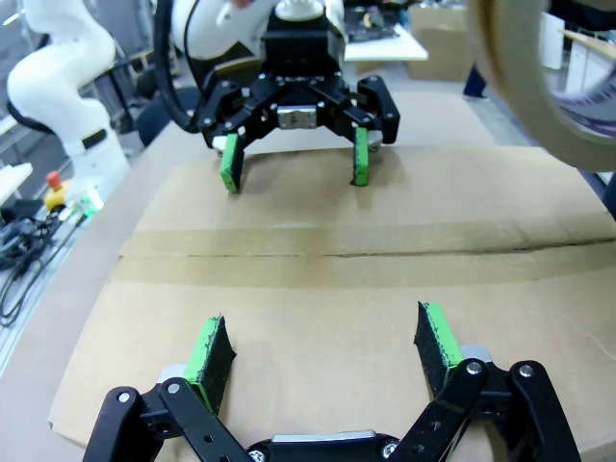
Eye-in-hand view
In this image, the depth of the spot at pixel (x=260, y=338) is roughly 0.152 metres.
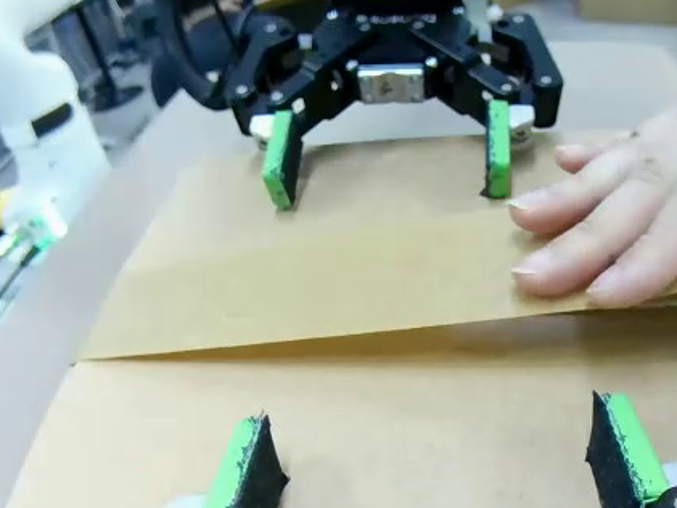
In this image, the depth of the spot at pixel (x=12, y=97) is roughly 0.570 metres.
